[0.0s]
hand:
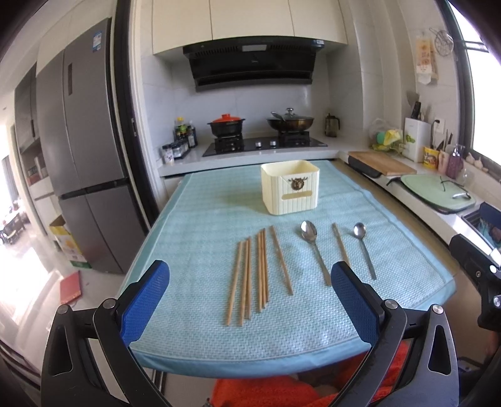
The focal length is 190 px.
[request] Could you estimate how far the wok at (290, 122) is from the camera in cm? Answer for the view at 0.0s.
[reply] 106.9cm
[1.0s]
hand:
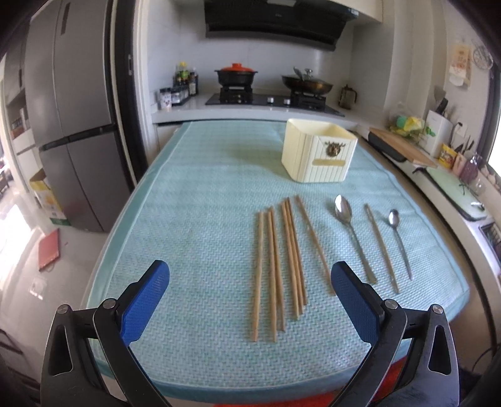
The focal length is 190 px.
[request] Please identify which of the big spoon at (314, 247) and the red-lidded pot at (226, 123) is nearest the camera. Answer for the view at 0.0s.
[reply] the big spoon
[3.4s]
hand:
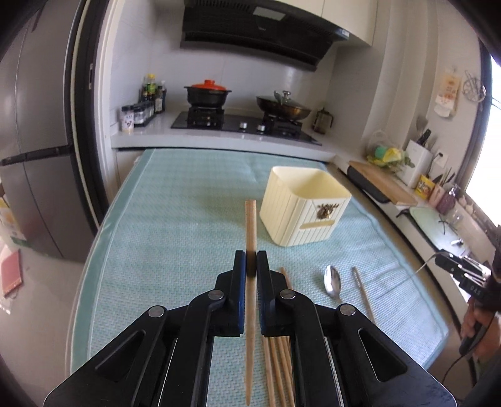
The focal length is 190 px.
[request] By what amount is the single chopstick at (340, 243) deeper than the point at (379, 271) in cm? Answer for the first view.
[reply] 9.9cm
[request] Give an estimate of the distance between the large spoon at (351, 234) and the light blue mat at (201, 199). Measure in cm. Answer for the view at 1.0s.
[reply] 30.7cm
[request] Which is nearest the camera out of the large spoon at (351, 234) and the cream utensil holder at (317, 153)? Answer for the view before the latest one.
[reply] the large spoon
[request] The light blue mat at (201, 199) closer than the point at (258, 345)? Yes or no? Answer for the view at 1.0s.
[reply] no
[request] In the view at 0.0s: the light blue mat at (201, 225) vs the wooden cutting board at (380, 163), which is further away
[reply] the wooden cutting board
